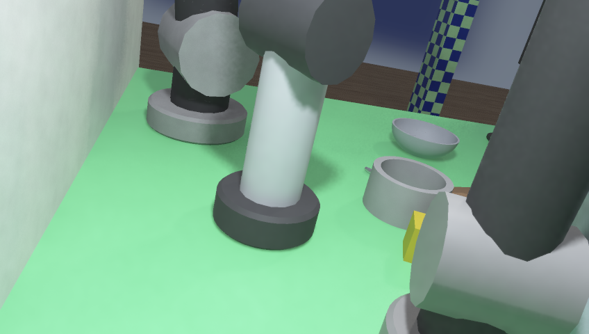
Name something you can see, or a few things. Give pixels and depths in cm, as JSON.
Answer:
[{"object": "bowl", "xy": [424, 133], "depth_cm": 79.3}]

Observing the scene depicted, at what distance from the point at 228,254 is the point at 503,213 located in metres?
0.234

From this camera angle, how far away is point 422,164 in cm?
57.2

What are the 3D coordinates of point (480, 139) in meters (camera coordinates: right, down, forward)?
(0.361, -0.053, 0.910)

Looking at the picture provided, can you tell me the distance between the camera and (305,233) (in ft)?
1.431

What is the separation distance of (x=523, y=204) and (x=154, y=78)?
0.699 metres

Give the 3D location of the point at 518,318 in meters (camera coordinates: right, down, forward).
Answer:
(0.127, 0.086, 0.267)

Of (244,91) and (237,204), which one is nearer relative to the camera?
(237,204)

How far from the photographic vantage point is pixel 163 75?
2.790ft

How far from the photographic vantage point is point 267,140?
404mm

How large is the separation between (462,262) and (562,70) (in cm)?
11.2

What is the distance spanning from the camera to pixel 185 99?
607mm

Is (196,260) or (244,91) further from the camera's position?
(244,91)

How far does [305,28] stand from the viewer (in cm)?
33.9

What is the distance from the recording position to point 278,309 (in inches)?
14.10

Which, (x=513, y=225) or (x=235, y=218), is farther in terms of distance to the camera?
(x=235, y=218)

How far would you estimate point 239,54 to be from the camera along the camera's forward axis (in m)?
0.582

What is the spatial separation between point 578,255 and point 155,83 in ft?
2.262
